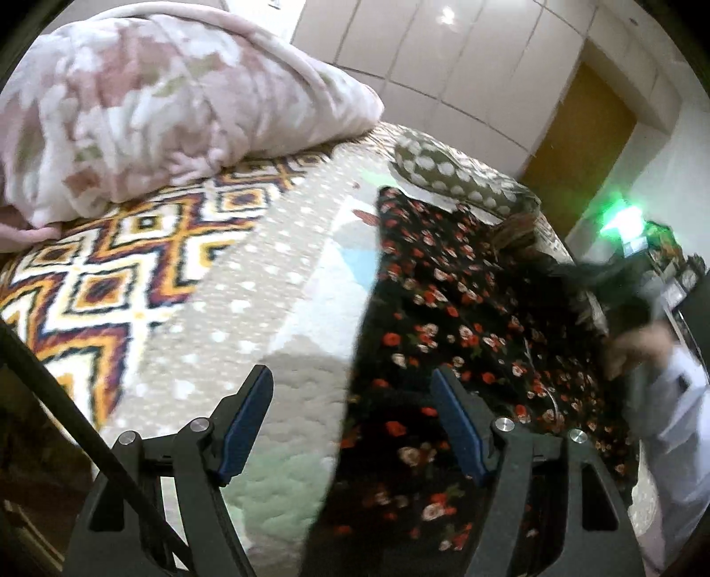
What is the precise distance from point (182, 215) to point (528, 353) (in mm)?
494

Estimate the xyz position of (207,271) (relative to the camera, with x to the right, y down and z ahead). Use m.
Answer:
(-0.147, -0.027, 0.249)

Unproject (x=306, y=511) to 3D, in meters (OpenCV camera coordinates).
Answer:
(-0.030, 0.137, 0.135)

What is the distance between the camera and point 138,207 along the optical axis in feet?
0.923

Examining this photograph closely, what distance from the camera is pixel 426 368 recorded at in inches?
9.78

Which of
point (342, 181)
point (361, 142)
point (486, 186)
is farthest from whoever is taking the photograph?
point (361, 142)

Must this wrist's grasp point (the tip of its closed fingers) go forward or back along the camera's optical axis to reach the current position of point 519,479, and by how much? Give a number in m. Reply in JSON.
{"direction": "back", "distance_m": 0.082}

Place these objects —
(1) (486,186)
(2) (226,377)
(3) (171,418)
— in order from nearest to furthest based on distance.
(3) (171,418), (2) (226,377), (1) (486,186)

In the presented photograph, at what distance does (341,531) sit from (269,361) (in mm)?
140

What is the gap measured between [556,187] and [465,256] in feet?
10.289

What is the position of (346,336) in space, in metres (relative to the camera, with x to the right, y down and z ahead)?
(-0.005, 0.036, 0.251)

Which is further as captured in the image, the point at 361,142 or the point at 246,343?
the point at 361,142

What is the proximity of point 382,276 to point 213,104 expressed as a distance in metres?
0.331

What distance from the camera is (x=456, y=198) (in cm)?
60.7

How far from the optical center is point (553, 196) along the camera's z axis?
7.874ft

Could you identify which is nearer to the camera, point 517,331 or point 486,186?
point 517,331

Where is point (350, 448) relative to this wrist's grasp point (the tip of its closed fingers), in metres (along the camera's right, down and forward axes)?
(-0.001, 0.067, 0.033)

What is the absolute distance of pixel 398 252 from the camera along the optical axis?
0.308 meters

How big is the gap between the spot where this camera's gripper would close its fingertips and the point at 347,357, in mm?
108

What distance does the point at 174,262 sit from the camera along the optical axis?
9.71 inches

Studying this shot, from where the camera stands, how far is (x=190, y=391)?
0.163 m

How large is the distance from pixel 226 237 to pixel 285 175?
219mm

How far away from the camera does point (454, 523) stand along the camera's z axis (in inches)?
5.40

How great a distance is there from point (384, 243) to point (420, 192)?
0.319 m

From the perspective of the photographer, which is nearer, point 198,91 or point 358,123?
point 198,91

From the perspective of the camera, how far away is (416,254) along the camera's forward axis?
1.023ft

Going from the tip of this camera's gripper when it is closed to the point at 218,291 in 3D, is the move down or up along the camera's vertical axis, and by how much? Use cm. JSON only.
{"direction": "up", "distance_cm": 4.1}
